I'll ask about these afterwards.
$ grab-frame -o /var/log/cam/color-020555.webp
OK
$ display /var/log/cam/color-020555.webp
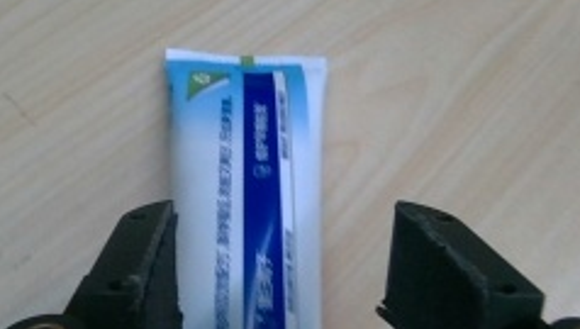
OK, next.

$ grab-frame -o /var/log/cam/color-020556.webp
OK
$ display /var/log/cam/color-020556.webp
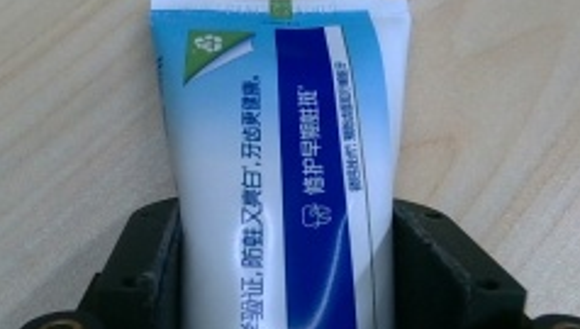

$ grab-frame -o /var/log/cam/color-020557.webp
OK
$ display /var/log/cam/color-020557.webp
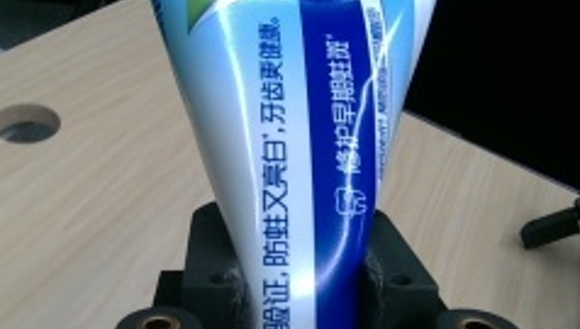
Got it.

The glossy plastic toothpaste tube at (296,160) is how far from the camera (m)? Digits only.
0.082
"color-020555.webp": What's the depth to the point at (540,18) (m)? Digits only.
0.235
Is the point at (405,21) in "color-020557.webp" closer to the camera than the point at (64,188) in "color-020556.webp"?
yes
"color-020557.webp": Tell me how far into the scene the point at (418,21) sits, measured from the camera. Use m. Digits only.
0.091
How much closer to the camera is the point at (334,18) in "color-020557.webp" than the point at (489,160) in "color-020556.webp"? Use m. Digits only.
0.039
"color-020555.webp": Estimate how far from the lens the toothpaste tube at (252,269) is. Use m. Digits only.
0.140
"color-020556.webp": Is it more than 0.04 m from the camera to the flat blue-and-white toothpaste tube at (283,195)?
yes
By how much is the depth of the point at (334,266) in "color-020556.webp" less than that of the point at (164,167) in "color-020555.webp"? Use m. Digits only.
0.095
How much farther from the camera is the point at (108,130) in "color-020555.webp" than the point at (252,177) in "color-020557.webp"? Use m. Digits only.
0.099
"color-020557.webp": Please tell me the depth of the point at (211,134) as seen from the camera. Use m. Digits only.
0.083
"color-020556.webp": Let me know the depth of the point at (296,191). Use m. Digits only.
0.085
